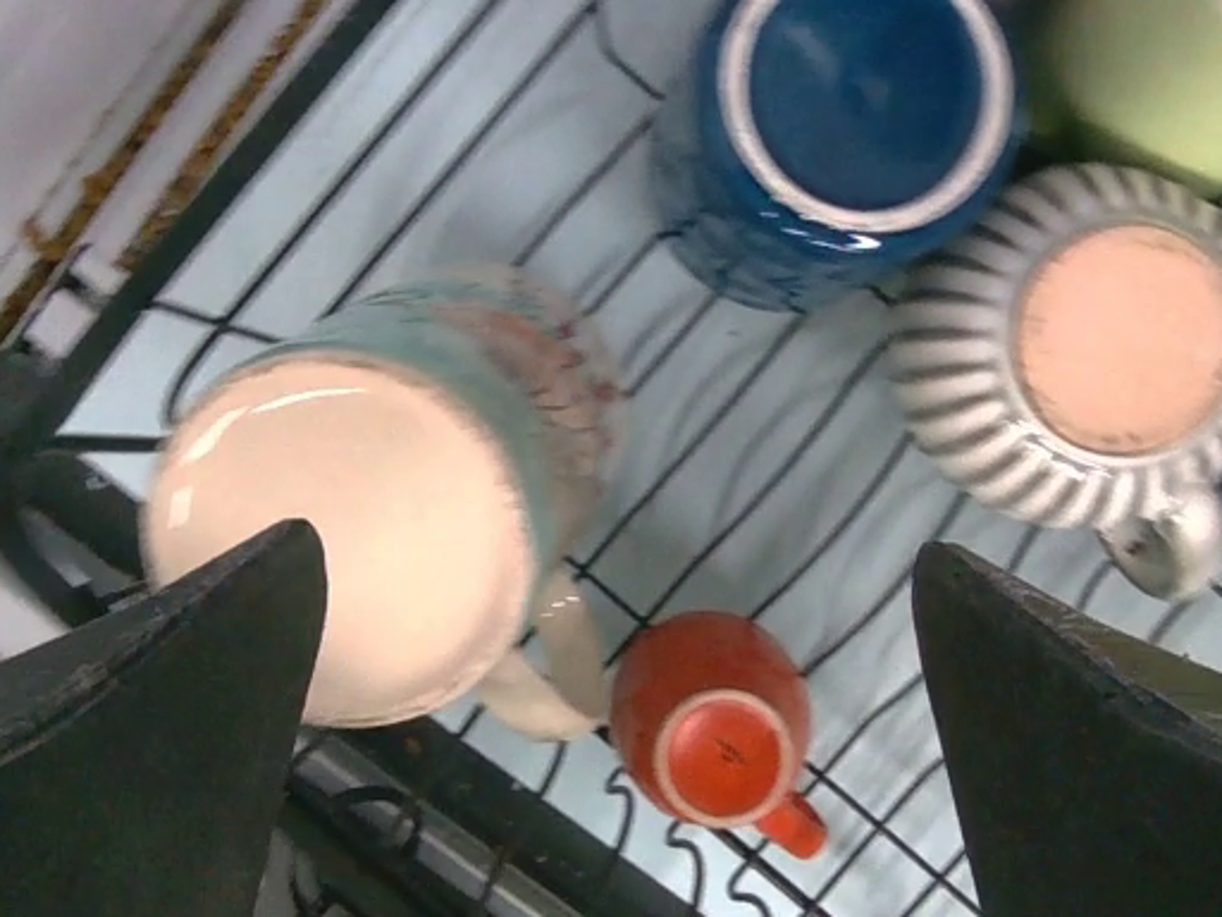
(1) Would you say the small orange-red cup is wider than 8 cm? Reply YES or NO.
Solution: NO
